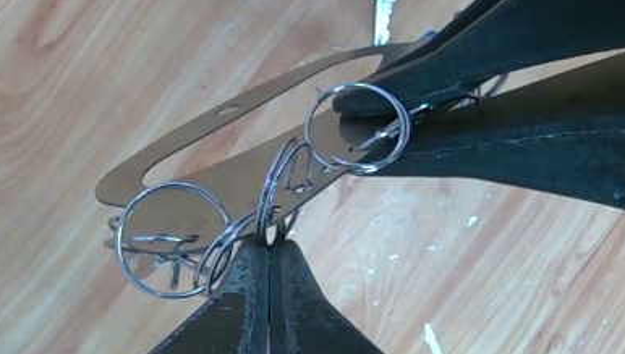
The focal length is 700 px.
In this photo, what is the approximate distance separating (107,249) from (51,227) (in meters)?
0.028

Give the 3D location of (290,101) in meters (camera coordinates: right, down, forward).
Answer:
(-0.011, -0.037, 0.343)

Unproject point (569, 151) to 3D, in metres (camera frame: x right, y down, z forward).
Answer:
(0.048, -0.005, 0.134)

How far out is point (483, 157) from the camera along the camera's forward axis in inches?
5.95

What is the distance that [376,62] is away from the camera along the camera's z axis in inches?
13.96

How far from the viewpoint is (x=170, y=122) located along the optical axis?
1.075 ft

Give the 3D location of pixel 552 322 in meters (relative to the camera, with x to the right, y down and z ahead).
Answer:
(0.129, 0.078, 0.383)

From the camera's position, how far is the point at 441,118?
0.167 meters

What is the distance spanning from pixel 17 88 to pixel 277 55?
4.82 inches

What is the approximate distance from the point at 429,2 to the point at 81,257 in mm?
214

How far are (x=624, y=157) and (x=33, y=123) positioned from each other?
26.1 cm

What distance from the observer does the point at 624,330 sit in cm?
39.5

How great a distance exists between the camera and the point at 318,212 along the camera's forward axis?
1.138ft

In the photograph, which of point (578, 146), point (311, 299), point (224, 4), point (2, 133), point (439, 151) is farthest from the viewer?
point (224, 4)

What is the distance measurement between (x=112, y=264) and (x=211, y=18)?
4.93 inches

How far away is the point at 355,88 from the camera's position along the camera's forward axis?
17.3 cm

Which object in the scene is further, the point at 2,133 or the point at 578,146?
the point at 2,133

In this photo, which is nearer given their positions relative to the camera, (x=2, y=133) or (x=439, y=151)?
(x=439, y=151)

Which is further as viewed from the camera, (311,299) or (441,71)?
(441,71)

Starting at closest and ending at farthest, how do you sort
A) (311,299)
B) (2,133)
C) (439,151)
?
(311,299), (439,151), (2,133)

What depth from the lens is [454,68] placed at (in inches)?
5.76

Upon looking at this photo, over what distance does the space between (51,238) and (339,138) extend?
0.640ft

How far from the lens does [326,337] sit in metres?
0.093
